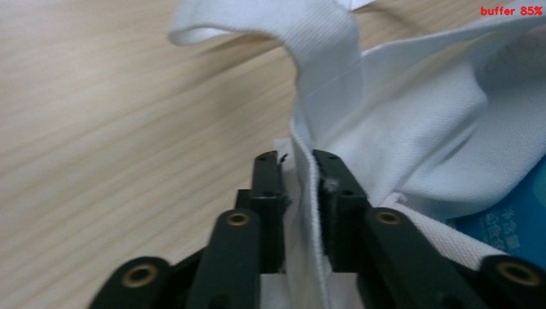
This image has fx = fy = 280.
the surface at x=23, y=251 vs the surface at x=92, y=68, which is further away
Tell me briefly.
the surface at x=92, y=68
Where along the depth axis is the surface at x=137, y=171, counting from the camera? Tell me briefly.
Depth: 138 millimeters.
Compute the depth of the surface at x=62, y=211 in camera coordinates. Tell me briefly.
Depth: 124 millimeters.
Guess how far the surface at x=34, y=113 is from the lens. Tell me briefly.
It's roughly 147 millimeters from the lens.
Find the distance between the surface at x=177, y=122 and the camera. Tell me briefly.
Around 156 millimeters.
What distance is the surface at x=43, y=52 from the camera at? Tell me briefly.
The surface at x=43, y=52 sits about 170 millimeters away.
